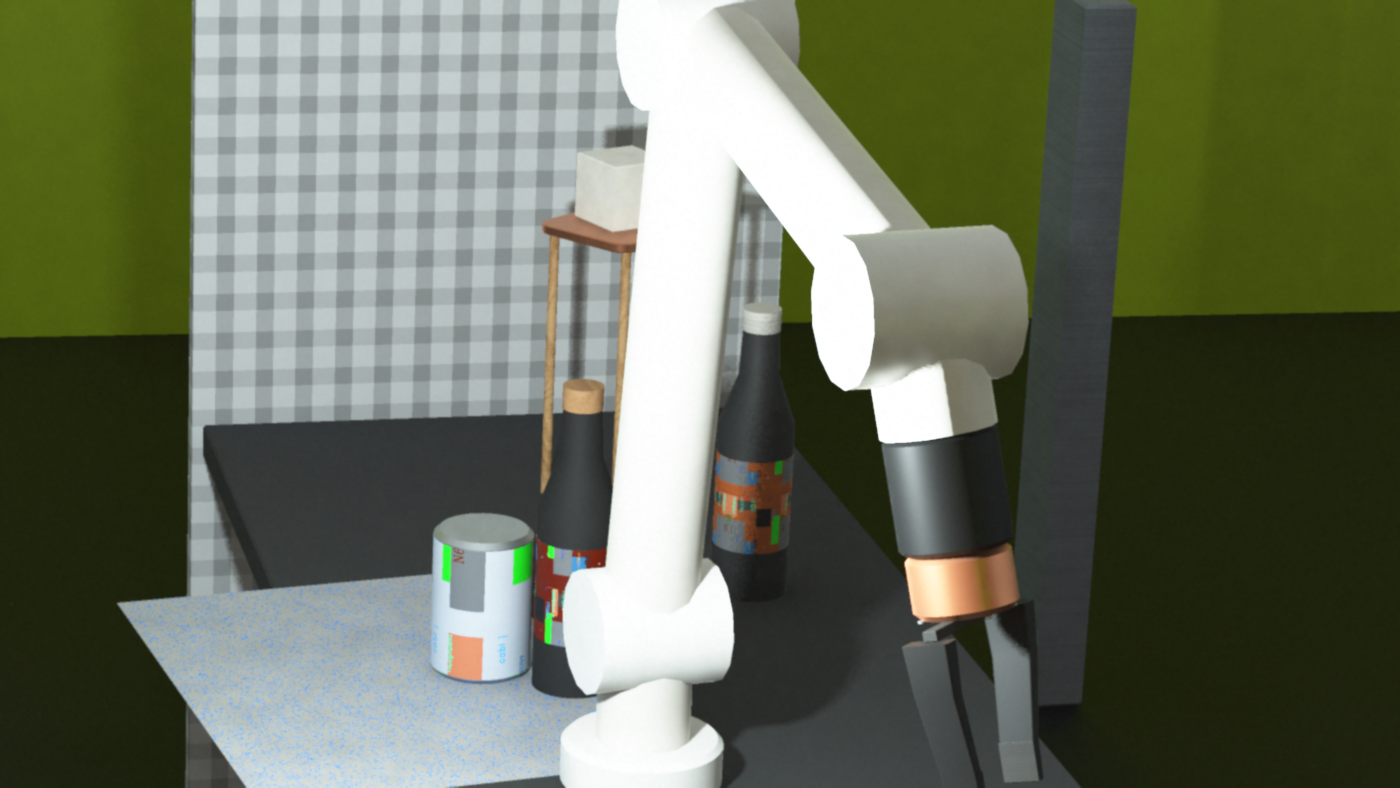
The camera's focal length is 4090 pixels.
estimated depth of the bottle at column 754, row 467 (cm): 316
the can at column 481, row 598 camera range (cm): 298
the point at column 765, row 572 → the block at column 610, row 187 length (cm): 35
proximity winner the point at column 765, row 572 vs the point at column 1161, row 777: point at column 765, row 572
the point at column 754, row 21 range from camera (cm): 258
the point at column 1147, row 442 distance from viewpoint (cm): 559
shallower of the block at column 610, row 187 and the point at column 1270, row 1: block at column 610, row 187
